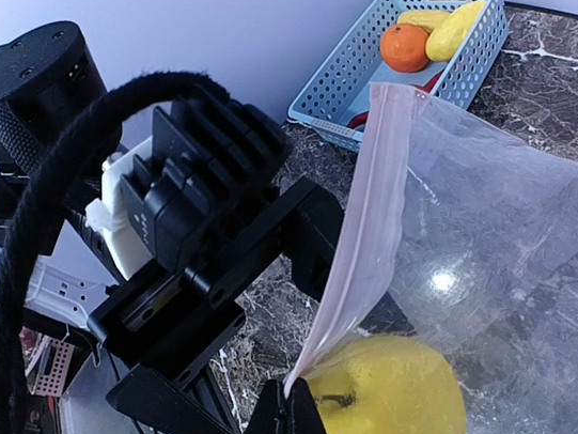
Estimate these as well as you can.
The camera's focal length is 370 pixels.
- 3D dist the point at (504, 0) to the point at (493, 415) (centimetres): 59
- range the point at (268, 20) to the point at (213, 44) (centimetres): 11
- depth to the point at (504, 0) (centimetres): 46
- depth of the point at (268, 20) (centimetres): 59
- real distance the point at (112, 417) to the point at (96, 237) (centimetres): 60
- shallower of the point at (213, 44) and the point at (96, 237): point at (96, 237)
